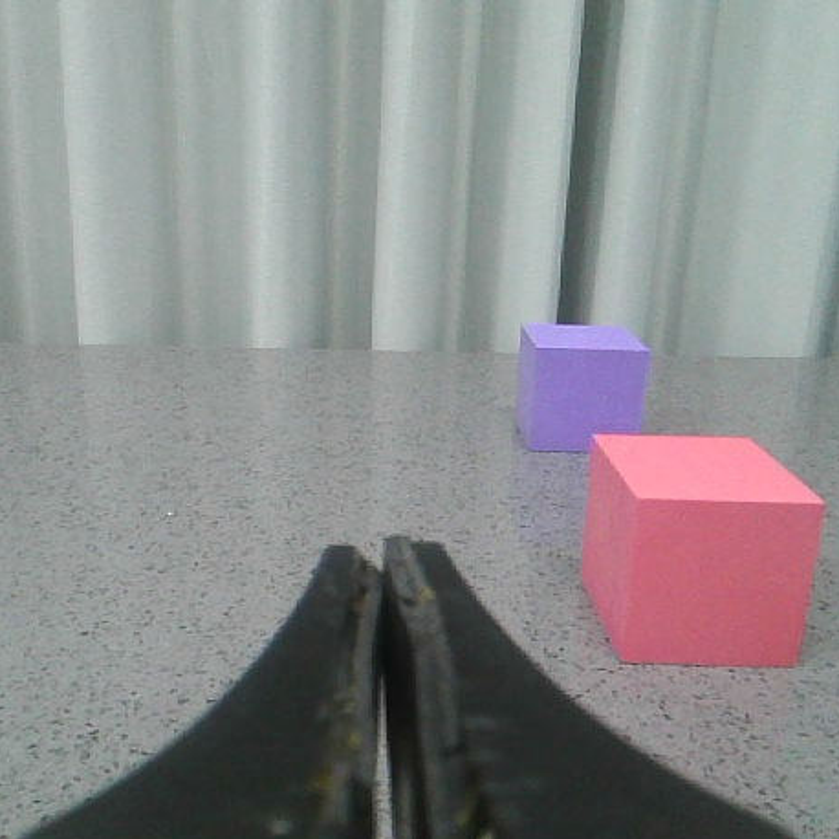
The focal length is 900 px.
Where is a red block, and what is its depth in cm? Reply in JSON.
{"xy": [700, 526], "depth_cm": 28.5}
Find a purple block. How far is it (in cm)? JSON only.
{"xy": [583, 374], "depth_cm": 48.1}
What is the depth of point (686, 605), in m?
0.293
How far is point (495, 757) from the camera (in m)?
0.066
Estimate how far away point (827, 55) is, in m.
0.653
